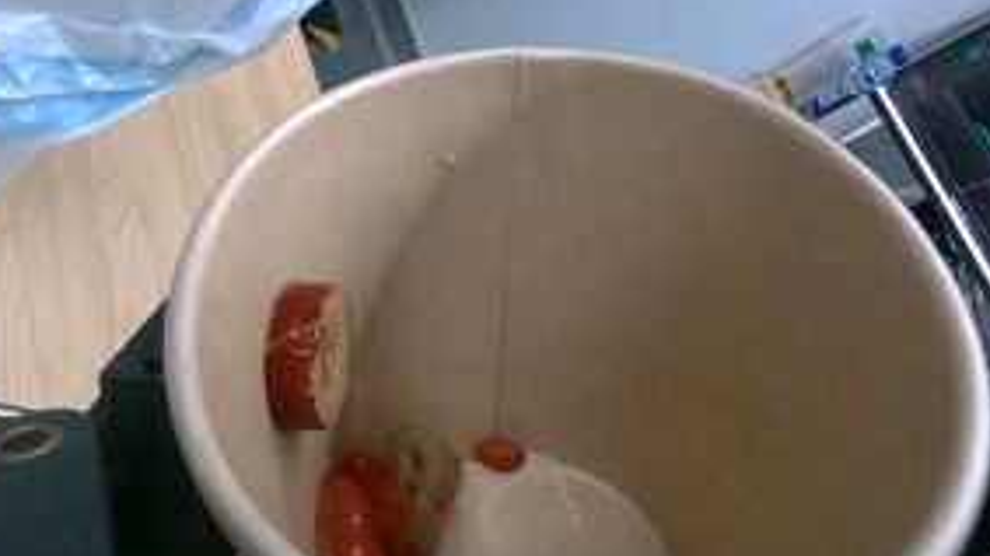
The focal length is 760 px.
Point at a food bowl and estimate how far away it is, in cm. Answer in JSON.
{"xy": [652, 291], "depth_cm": 11.8}
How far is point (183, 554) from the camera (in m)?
0.075
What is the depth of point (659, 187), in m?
0.107
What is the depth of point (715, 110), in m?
0.095
